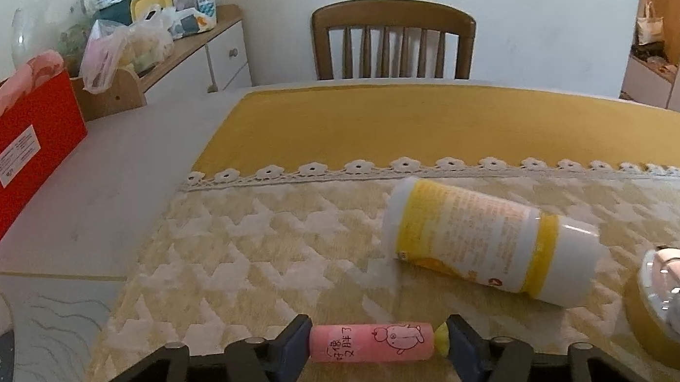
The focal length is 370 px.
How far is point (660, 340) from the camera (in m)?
0.140
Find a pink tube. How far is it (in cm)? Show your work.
Position in the image: (405, 340)
Edges: (371, 324), (372, 362)
Apparent span = sqrt((372 - 371)^2 + (362 - 324)^2) = 38 px
Actual span ≈ 1.5 cm
Depth = focal length * actual span / apparent span = 370 * 1.5 / 38 = 14.6 cm
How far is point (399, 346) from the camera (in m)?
0.140
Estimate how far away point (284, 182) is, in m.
0.258
